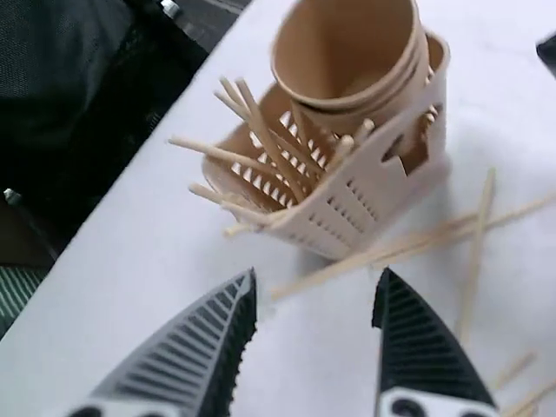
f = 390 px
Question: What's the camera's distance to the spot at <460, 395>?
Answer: roughly 77 millimeters

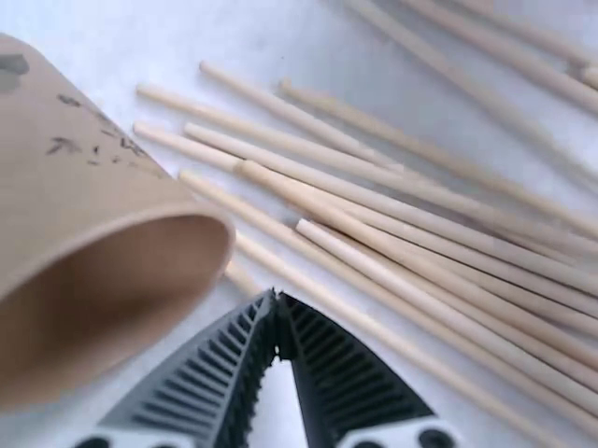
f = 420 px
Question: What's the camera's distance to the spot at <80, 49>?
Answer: roughly 165 millimeters

